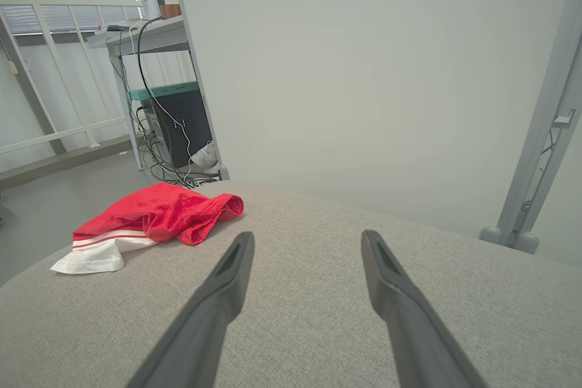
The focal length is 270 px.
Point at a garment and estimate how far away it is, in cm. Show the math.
Pixel: (164, 212)
Edges: (72, 247), (234, 195)
Size in the image = √((234 − 72)² + (247 − 195)²) = 170 px
True size ≈ 26.8 cm
Distance from the camera = focal length × true size / size in the image = 270 × 26.8 / 170 = 42.6 cm
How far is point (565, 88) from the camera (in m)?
0.439
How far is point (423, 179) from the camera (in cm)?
65.7
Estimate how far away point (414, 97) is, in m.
0.587
